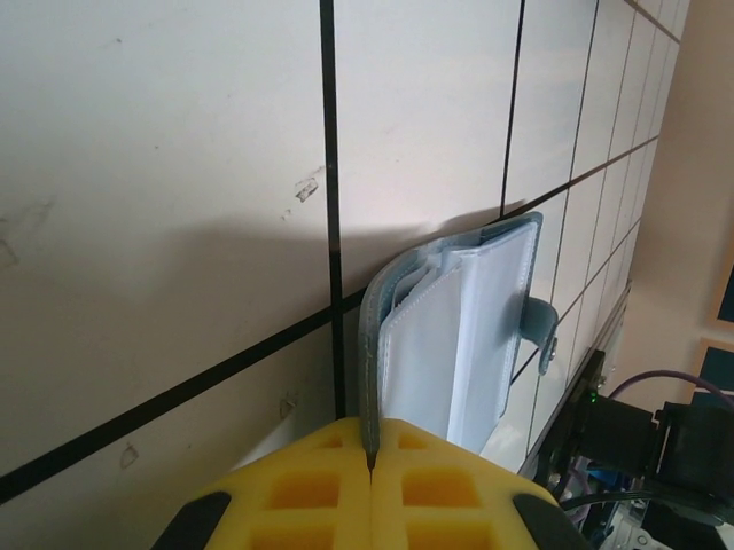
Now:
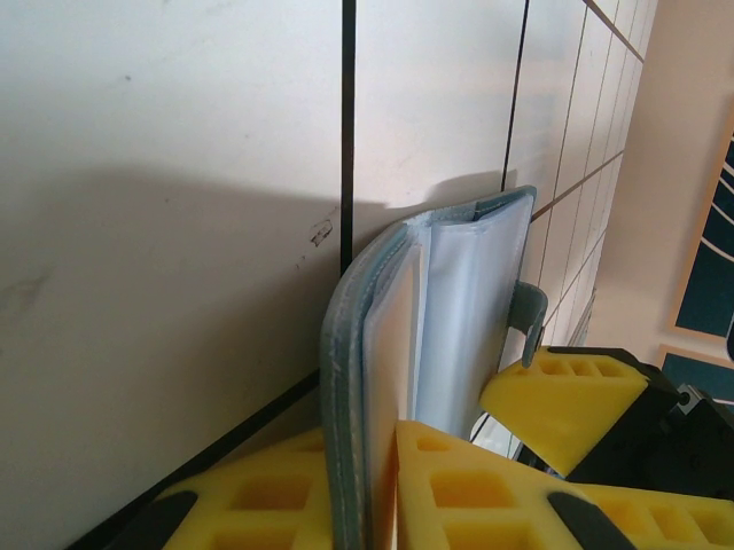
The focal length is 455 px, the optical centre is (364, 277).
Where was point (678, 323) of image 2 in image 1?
[720, 316]
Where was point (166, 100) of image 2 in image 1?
[153, 60]
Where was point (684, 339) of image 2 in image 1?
[727, 333]
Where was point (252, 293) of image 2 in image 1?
[240, 238]
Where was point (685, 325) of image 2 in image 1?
[728, 319]
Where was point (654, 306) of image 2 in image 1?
[694, 298]
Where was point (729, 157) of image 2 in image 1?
out of view
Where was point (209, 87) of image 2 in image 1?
[192, 51]
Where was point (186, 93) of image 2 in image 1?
[171, 55]
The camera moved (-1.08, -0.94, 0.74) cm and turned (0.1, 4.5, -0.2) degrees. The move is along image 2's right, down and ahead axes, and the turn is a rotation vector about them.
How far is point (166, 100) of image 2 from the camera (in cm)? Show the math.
In image 1: (153, 60)
Lens distortion: small
With the camera's turn undone = (153, 60) rotated by (-0.1, -4.5, 0.2) degrees = (109, 51)
Parallax in x = 109 - 166 = -57 px
Pixels from centre = 109 - 364 = -255 px
Depth = (focal length · move right - pixels from centre · move ahead) / parallax = (455 · (-1.08) - (-255) · 0.74) / (-57) = (-491.4 - (-188.7)) / (-57) = -302.7 / (-57) = 5.3 cm
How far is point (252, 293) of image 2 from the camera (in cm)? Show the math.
In image 1: (240, 238)
Lens distortion: small
With the camera's turn undone = (240, 238) rotated by (-0.1, -4.5, 0.2) degrees = (201, 237)
Parallax in y = 237 - 293 = -56 px
Pixels from centre = 237 - 277 = -40 px
Depth = (focal length · move down - pixels from centre · move ahead) / parallax = (455 · (-0.94) - (-40) · 0.74) / (-56) = (-427.7 - (-29.6)) / (-56) = -398.1 / (-56) = 7.1 cm
